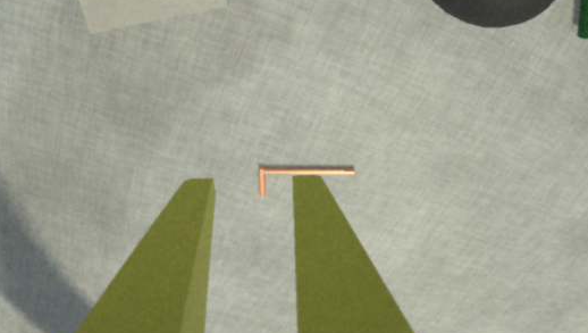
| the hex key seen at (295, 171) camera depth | 28 cm |
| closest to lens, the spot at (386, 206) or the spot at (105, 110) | the spot at (105, 110) |
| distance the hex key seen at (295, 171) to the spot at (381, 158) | 5 cm |
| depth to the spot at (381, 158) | 28 cm |
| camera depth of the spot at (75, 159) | 28 cm |
